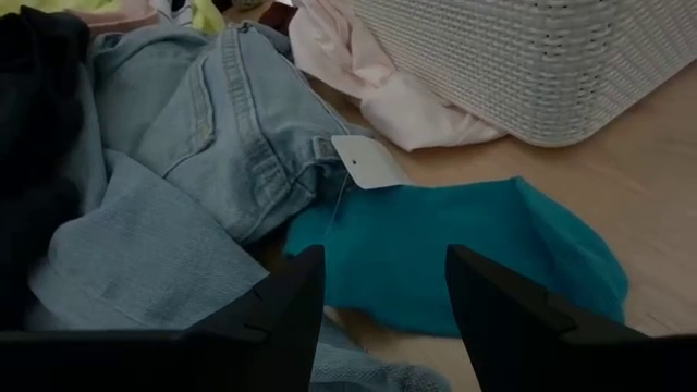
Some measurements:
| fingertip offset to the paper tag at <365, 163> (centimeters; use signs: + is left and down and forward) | 0.3, -0.8, 8.2 |
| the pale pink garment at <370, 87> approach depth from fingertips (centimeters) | 15.9 |
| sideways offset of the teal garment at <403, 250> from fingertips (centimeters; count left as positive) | -1.5 |
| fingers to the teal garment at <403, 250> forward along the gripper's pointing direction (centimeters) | 5.5 |
